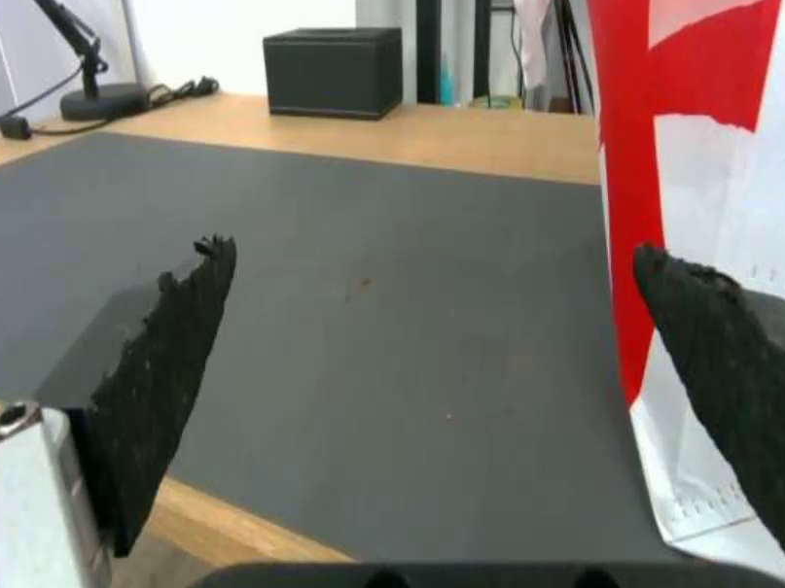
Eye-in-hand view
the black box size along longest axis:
8.9 in
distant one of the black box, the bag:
the black box
